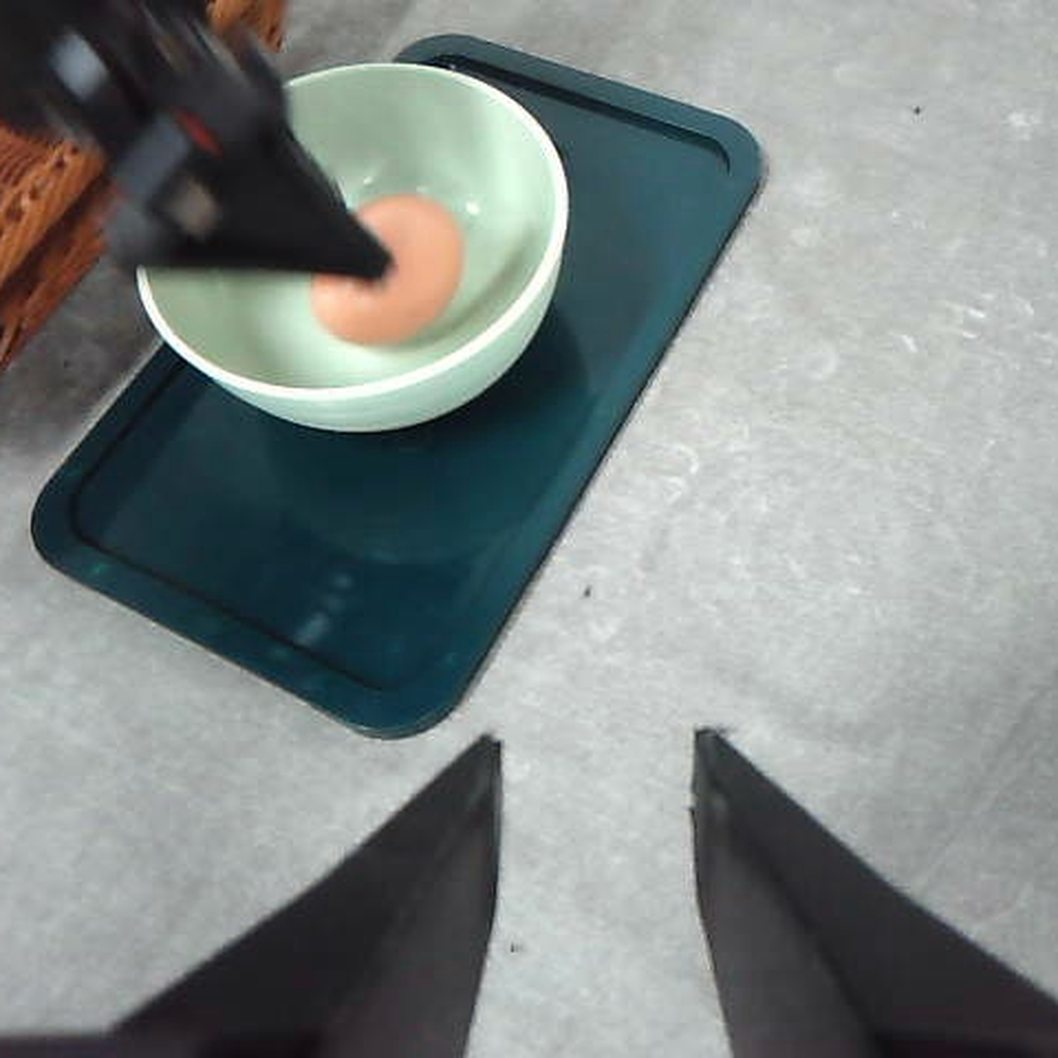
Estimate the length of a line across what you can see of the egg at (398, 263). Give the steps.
Actual span ≈ 5.4 cm
Opposite edges: (350, 339), (438, 202)
Span in the image = √((438 − 350)² + (339 − 202)²) = 163 px
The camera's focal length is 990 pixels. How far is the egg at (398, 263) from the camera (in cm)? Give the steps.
Depth = focal length × actual span ÷ span in the image = 990 × 5.4 ÷ 163 = 32.8 cm
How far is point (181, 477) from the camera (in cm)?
34.2
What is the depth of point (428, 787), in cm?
10.8
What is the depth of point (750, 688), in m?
0.30
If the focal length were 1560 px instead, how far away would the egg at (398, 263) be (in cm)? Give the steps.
Depth = focal length × actual span ÷ span in the image = 1560 × 5.4 ÷ 163 = 51.7 cm
